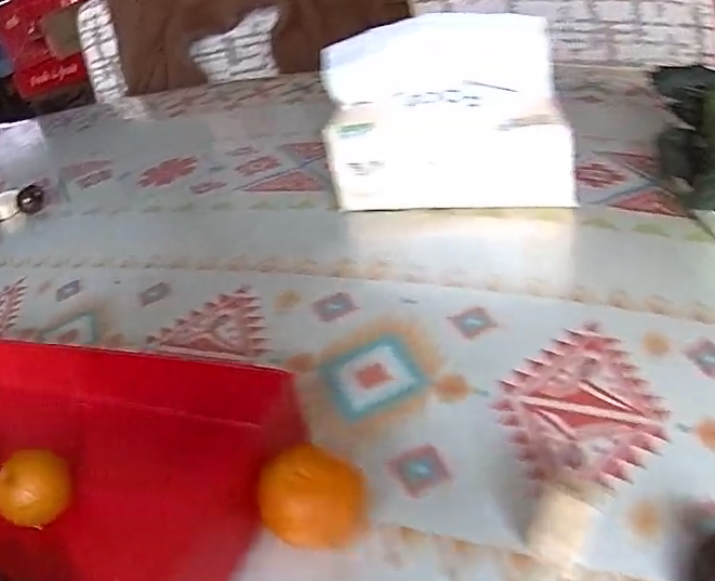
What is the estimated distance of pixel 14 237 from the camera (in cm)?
49.9

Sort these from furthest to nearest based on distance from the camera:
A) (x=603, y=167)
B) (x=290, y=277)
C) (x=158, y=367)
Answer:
(x=603, y=167) > (x=290, y=277) > (x=158, y=367)

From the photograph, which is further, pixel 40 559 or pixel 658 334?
pixel 658 334

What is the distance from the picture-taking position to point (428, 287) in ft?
1.115

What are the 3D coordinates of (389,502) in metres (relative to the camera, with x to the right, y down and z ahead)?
(0.013, 0.076, 0.234)

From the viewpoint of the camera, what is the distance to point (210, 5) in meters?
0.876

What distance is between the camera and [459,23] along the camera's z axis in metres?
0.369

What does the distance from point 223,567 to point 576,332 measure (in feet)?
0.615

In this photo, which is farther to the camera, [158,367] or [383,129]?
[383,129]

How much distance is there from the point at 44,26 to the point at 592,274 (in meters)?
2.794

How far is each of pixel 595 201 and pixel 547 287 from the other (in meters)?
0.096

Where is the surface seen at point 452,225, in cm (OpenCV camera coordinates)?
(5.6, -3.8, 38.3)

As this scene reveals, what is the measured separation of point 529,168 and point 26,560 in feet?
1.063

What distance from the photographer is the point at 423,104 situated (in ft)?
1.241

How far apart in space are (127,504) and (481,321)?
179 millimetres

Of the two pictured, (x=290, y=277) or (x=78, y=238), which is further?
(x=78, y=238)

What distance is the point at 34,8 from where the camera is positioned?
2.443 m

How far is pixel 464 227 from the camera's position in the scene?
380 mm

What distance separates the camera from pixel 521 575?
202 millimetres

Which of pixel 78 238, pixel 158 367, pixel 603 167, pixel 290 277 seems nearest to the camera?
pixel 158 367

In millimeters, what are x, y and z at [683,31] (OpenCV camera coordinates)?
(438, -348, 747)

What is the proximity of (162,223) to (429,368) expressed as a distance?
247 millimetres

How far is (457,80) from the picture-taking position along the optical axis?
1.255 ft
